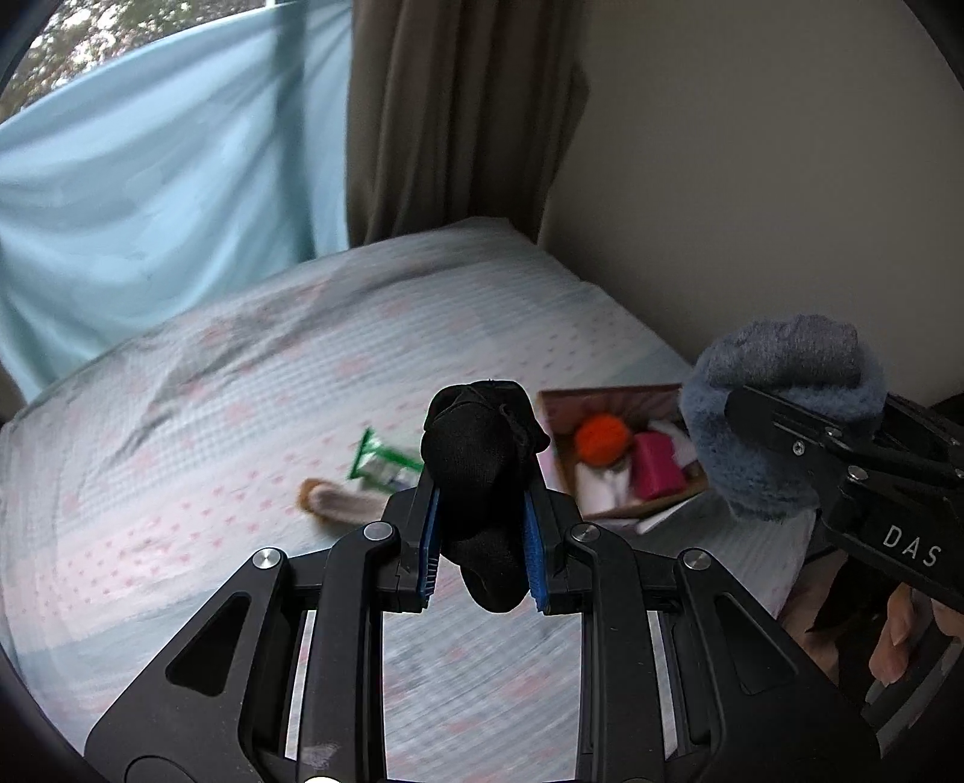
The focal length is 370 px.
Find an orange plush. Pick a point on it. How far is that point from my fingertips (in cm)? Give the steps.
Where the fingertips would meet: pixel (484, 468), depth ≈ 13.1 cm
Orange plush: pixel (604, 438), depth ≈ 48.7 cm
Forward = object depth − fingertip depth = 48.7 − 13.1 = 35.6 cm
Right of the fingertips ≈ 16.2 cm
Down from the fingertips ≈ 5.7 cm
Total distance = √(forward² + right² + down²) = √(35.6² + 16.2² + 5.7²) = 39.5 cm
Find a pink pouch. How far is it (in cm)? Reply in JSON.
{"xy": [657, 477], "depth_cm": 47.0}
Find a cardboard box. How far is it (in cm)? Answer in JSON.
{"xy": [564, 409], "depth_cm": 50.2}
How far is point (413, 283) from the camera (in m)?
0.736
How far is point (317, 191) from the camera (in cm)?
82.2
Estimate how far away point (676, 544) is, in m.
0.444
